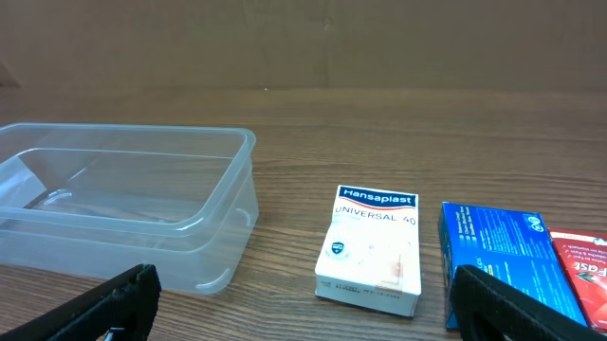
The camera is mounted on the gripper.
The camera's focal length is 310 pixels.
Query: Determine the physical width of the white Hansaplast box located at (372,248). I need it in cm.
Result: Close to 7.5 cm.
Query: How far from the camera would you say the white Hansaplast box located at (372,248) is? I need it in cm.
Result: Roughly 25.0 cm.
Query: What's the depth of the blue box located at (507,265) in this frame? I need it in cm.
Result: Approximately 23.2 cm.
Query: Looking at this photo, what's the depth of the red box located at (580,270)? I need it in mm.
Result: 220 mm or so.
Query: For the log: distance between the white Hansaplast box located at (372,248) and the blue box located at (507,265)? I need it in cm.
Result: Around 10.2 cm, point to point.
